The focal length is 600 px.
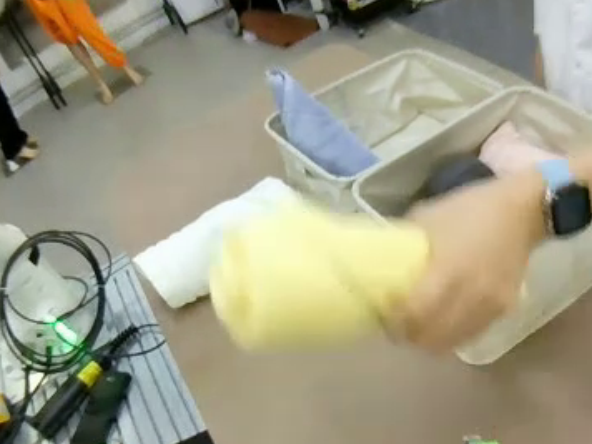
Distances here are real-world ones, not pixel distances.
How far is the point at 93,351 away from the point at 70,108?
3322 millimetres

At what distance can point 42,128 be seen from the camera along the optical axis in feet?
12.835

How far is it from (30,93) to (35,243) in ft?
12.163

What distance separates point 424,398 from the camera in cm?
61.3

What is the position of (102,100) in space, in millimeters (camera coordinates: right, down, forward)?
(-1283, -824, 3830)

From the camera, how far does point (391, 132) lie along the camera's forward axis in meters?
0.951

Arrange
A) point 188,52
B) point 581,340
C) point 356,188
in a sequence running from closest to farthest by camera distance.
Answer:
point 581,340 → point 356,188 → point 188,52

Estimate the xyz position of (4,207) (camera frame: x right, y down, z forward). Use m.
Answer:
(-1.706, -0.116, 3.253)

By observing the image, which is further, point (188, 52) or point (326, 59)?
point (188, 52)

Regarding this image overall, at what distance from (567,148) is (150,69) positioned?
362.2 cm

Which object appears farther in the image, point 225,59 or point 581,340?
point 225,59

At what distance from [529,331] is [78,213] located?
2.590 meters

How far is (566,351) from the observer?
0.592 meters

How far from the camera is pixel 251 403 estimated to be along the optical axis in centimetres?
68.1

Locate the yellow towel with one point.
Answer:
(311, 275)

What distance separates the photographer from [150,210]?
1042mm

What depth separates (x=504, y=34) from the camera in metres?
2.820

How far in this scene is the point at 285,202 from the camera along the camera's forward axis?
2.739 feet
